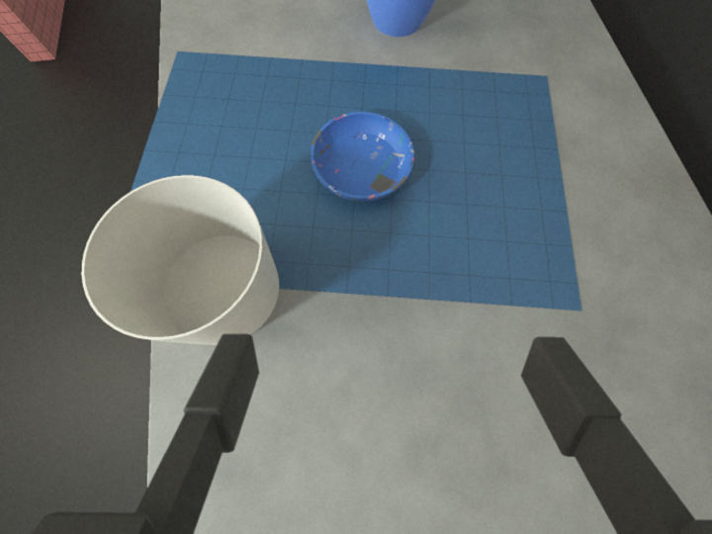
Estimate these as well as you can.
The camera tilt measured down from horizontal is 71 degrees.
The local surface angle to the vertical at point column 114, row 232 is 4 degrees.
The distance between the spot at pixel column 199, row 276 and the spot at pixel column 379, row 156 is 206 mm.
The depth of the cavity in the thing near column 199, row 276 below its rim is 83 mm.
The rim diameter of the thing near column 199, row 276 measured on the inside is 108 mm.
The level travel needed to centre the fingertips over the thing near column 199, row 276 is 144 mm.
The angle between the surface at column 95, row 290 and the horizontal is 87 degrees.
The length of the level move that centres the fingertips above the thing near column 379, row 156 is 203 mm.
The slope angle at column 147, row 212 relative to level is 86 degrees.
